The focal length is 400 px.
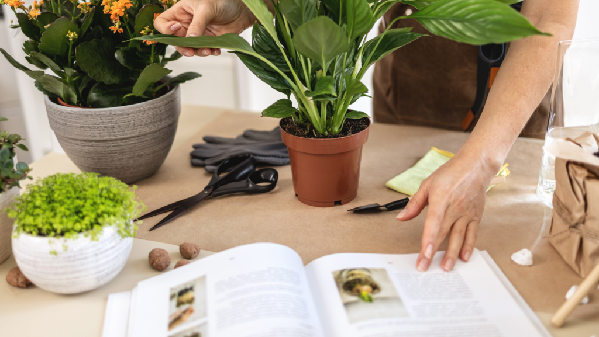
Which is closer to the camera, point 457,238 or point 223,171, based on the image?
point 457,238

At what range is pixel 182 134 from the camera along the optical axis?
1177mm

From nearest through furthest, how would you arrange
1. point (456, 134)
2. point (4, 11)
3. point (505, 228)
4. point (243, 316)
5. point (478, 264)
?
1. point (243, 316)
2. point (478, 264)
3. point (505, 228)
4. point (456, 134)
5. point (4, 11)

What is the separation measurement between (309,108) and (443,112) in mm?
671

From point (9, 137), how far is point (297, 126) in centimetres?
47

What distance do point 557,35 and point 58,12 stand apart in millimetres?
958

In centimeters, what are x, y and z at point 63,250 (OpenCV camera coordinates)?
(-30, 11, 52)

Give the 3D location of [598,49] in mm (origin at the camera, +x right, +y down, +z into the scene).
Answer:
(480, -192, 651)

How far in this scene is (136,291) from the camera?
56 centimetres

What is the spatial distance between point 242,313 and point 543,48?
74 centimetres

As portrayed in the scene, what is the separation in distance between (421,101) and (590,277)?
0.84 meters

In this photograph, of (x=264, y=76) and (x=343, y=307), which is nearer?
(x=343, y=307)

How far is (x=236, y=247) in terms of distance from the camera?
594 mm

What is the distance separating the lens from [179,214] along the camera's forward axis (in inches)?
30.4

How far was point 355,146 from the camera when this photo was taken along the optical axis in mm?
744

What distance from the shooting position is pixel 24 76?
61.4 inches

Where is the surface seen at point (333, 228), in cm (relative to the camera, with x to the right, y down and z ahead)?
(6, 11, 73)

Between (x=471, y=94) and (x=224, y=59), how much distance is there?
133 centimetres

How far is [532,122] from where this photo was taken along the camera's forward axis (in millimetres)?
1115

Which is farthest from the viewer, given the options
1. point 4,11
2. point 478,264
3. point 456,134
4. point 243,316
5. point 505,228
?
point 4,11

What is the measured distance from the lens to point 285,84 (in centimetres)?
73

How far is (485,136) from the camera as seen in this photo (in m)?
0.73
